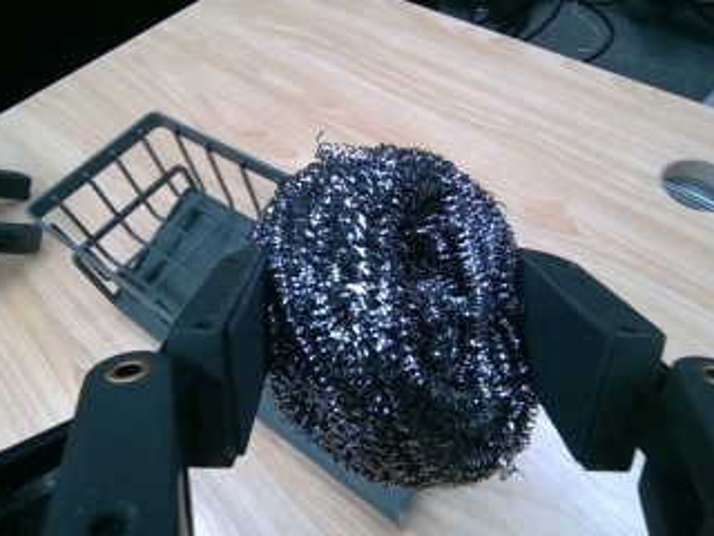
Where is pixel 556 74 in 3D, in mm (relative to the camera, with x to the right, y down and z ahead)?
(174, -169, 423)

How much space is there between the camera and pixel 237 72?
472 mm

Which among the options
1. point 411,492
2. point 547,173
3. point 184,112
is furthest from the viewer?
point 184,112

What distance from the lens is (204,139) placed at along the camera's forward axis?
267 mm

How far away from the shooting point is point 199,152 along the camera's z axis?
41.0 cm

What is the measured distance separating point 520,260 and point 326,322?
1.66 inches

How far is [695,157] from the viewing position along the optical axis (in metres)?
0.355

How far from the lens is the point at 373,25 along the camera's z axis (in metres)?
0.493

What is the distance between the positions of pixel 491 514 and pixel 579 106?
32.2 cm

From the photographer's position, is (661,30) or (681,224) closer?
(681,224)

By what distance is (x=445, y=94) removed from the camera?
1.383 feet

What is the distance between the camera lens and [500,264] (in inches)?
3.89

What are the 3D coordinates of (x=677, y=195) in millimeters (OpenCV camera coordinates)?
(225, -51, 339)

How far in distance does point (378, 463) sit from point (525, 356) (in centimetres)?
3.4

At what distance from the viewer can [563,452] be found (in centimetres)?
25.1

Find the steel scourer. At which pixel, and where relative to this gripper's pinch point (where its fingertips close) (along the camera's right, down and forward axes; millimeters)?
(400, 307), offset (0, 1, -23)

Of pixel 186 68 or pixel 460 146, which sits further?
pixel 186 68

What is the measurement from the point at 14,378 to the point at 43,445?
1.004 feet
